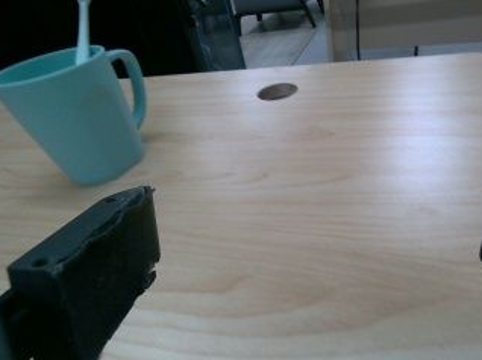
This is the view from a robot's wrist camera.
How wide do my fingers need to spread to hold the mug located at (x=64, y=99), in mm?
=> about 117 millimetres
what's the real distance the mug located at (x=64, y=99) to the toothbrush located at (x=85, y=14)
Use mm.
=> about 78 millimetres
the depth at the toothbrush located at (x=85, y=14), in mm?
=> about 267 millimetres
Report the depth value at the mug located at (x=64, y=99). Use mm.
=> about 246 millimetres
